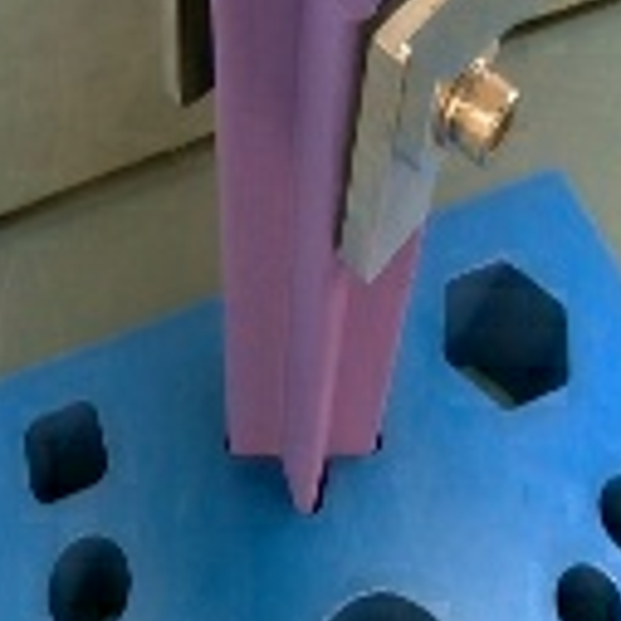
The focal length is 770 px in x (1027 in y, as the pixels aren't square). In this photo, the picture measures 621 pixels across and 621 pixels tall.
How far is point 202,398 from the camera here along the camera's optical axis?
0.235m

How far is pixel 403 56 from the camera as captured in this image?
0.357ft

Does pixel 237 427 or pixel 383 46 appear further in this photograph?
pixel 237 427

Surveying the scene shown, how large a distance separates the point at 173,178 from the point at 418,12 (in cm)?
23.9

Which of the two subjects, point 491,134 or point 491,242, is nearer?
point 491,134

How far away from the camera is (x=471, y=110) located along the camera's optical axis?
110 mm

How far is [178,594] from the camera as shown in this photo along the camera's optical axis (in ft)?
0.679

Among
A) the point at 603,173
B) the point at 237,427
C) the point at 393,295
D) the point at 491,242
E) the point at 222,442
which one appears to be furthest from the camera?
the point at 603,173

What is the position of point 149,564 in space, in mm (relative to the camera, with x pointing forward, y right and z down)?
(210, -45, 53)

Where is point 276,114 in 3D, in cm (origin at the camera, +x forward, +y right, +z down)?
(13.9, -0.6, -2.7)

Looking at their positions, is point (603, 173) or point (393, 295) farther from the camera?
point (603, 173)

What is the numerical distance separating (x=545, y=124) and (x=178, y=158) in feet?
0.561

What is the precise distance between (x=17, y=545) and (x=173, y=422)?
52 millimetres

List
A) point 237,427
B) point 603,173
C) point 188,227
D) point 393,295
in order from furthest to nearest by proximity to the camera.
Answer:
point 603,173 > point 188,227 > point 237,427 > point 393,295

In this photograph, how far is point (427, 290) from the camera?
10.14 inches

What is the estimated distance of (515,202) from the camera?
0.276 m

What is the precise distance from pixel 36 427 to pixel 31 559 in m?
0.033

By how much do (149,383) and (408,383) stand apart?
8.0 cm

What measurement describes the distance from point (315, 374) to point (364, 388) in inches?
0.88

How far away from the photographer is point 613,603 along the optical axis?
0.218m

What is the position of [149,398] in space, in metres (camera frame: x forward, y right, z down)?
(0.233, -0.050, 0.020)

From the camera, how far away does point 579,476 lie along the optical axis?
23.0 cm

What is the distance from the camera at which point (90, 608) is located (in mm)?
234
